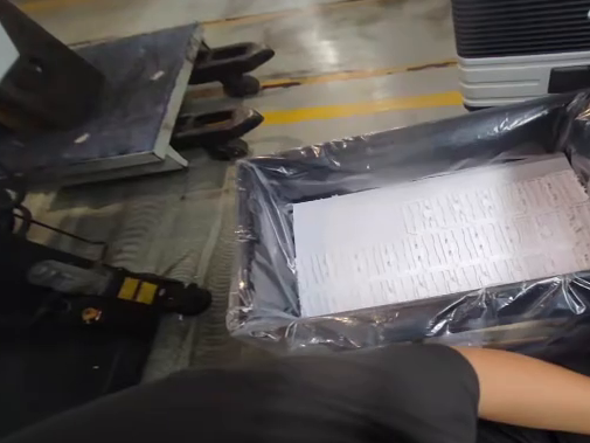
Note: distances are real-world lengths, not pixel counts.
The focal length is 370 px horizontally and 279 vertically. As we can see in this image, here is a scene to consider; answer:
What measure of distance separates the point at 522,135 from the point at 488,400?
1.589 ft

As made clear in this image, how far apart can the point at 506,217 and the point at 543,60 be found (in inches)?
21.93

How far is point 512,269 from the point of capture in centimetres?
46.6

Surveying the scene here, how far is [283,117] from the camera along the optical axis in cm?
165.2

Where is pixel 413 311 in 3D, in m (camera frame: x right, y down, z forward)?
(0.123, 0.128, 0.390)

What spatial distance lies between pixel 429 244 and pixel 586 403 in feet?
1.230

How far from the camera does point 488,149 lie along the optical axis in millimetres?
528

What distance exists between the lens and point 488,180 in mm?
584

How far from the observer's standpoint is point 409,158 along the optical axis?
0.574 m

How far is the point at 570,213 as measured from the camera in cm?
47.8

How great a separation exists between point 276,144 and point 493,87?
104.5 cm

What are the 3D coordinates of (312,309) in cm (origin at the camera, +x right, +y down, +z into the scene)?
(2.0, 17.4, 57.7)

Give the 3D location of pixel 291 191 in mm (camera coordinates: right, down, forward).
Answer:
(-1, -66, 722)

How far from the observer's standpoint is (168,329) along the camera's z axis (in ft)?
4.798

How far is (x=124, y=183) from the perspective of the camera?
1991 millimetres

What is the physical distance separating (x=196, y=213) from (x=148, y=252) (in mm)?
261

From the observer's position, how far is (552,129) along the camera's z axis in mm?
505

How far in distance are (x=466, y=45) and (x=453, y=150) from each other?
1.503 feet
